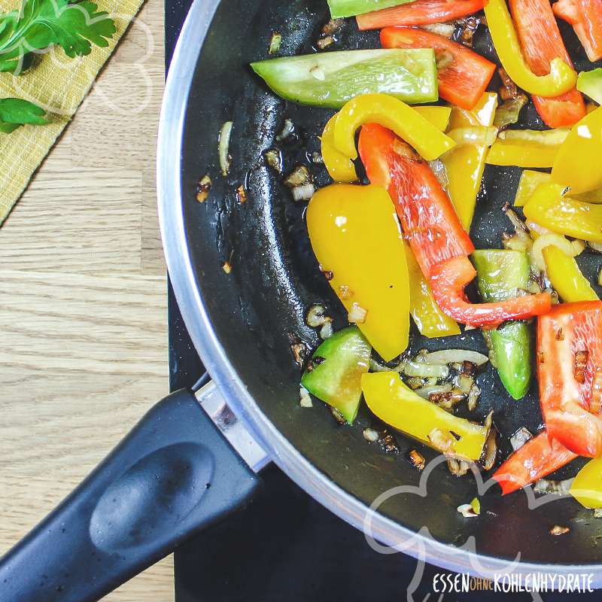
Q: How far is the sliced bell pepper seen at (x=351, y=75) from me, looking through this camera?
A. 0.34 m B. 0.58 m
A: A
Q: Looking at this photo, what's the depth of the surface at (x=402, y=125)?
A. 0.33 m B. 0.62 m C. 0.18 m
A: A
Q: What's the camera depth reading for the chopped onion piece seen at (x=455, y=357)?
A. 0.36 m B. 0.18 m
A: A
Q: Compute the depth of the curved pepper slice seen at (x=364, y=261) in camera coordinates.
A. 0.11 m B. 0.20 m C. 0.34 m D. 0.07 m
A: C
Q: What's the depth of the surface at (x=530, y=360) in this frame?
A. 0.35 m B. 0.24 m C. 0.51 m
A: A
Q: Depth of the surface at (x=480, y=348) from the viewer?
A. 0.36 m B. 0.70 m C. 0.18 m
A: A
Q: The surface at (x=302, y=158) — depth?
A. 0.20 m B. 0.11 m C. 0.36 m
A: C
